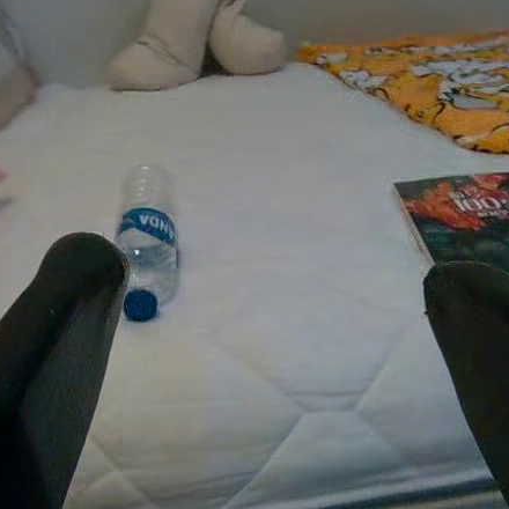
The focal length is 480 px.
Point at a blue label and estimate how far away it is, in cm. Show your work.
Position in the image: (147, 220)
Edge pixels: (123, 219), (174, 229)
Apparent size = sqrt((174 - 123)^2 + (229 - 219)^2) = 52 px
Physical size: about 5.1 cm
Depth = focal length * physical size / apparent size = 480 * 5.1 / 52 = 47.1 cm
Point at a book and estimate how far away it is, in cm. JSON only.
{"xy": [486, 219], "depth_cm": 48.2}
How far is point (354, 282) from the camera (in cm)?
42.6
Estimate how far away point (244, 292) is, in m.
0.429
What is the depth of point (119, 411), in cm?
34.4
